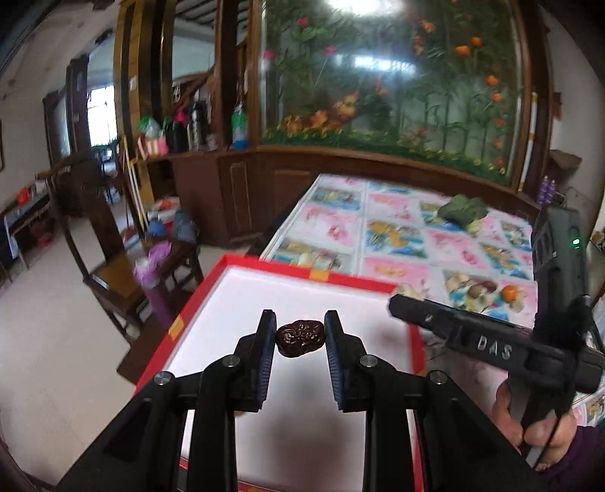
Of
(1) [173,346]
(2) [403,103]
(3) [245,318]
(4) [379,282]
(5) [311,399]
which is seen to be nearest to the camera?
(5) [311,399]

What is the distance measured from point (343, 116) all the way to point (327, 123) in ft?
0.345

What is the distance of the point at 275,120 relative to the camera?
4.330 feet

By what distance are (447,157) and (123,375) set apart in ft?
5.964

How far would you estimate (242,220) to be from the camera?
5.342 feet

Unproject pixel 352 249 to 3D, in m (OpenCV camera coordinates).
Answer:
(0.093, -0.011, 0.411)

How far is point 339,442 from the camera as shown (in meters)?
0.155

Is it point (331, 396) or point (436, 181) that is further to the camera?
point (436, 181)

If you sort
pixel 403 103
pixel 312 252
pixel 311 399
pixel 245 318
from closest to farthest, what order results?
pixel 311 399, pixel 245 318, pixel 312 252, pixel 403 103

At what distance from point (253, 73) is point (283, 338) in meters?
1.555

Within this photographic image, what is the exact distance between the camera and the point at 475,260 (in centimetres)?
38.6

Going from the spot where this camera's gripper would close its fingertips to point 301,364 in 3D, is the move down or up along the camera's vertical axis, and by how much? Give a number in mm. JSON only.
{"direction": "down", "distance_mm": 76}

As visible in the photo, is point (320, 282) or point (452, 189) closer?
point (320, 282)

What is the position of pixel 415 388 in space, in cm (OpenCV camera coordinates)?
(4.1, 4.7, 6.6)

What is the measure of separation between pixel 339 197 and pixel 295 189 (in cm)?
92.6

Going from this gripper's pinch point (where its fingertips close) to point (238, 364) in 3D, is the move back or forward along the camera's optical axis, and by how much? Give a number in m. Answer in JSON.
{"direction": "back", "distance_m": 0.053}

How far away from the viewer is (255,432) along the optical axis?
15.8 centimetres

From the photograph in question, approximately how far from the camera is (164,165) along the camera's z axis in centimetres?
170.7

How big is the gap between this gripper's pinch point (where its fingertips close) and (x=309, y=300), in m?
0.167

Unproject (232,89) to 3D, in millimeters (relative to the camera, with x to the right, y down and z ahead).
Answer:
(-462, -1138, 1253)

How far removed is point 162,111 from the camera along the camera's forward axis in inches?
58.25

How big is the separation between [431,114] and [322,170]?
0.792 meters

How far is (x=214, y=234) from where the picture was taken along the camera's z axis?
1662mm

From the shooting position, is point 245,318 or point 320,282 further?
point 320,282

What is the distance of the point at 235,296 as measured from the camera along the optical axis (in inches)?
11.55

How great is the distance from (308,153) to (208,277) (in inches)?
48.11

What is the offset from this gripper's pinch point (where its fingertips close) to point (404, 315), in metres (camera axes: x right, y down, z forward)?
(0.076, 0.008, 0.023)
